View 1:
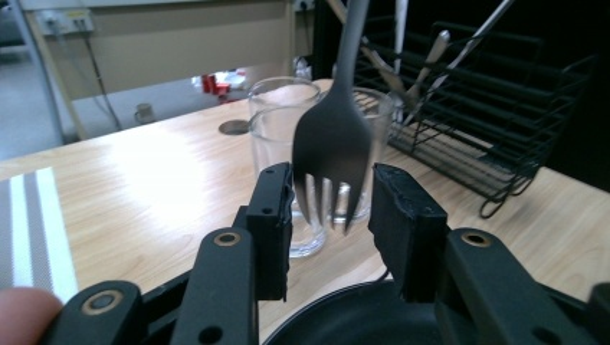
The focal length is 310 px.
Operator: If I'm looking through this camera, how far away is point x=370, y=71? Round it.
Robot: ~0.37 m.
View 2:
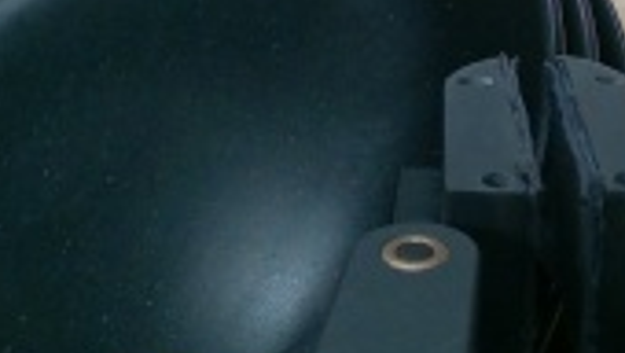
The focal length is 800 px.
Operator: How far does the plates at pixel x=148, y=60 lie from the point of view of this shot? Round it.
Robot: ~0.21 m.
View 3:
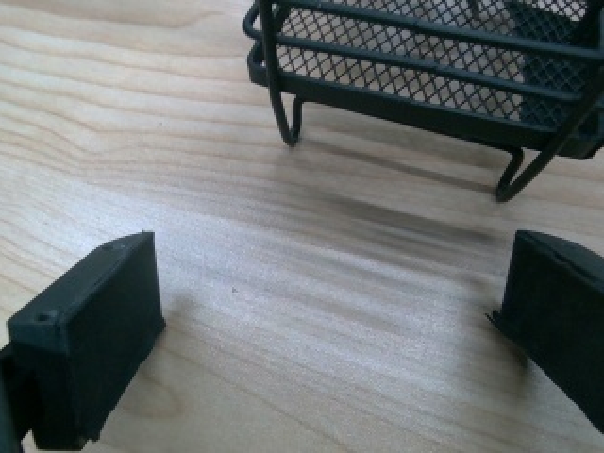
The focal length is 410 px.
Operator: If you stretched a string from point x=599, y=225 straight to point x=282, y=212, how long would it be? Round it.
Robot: ~0.09 m.
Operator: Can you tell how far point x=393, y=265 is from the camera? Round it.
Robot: ~0.11 m.
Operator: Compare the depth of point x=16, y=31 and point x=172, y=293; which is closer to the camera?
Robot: Point x=172, y=293.
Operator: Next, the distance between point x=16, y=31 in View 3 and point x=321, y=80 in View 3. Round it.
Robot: ~0.14 m.
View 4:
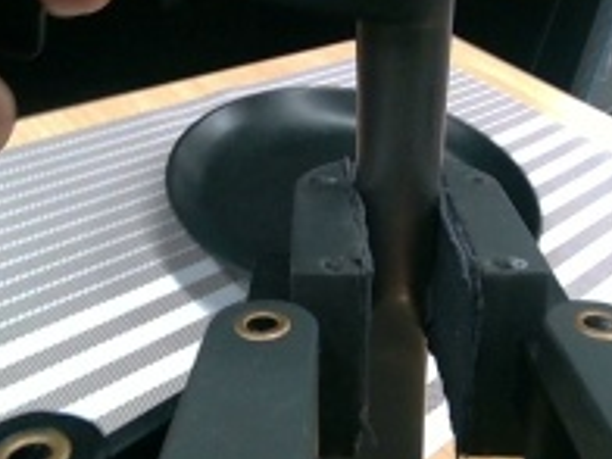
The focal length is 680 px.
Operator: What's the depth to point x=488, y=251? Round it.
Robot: ~0.08 m.
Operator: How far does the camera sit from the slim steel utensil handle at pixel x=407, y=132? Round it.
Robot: ~0.08 m.
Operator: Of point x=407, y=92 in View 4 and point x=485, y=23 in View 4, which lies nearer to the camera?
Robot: Point x=407, y=92 in View 4.
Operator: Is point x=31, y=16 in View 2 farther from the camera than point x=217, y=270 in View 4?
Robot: No.
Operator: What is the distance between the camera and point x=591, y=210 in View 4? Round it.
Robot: ~0.43 m.
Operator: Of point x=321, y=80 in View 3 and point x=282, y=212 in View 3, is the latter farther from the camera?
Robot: Yes.
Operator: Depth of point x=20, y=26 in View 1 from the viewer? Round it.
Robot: ~1.13 m.
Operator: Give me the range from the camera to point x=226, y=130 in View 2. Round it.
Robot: ~0.19 m.
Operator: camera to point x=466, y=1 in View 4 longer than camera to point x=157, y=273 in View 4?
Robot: Yes.
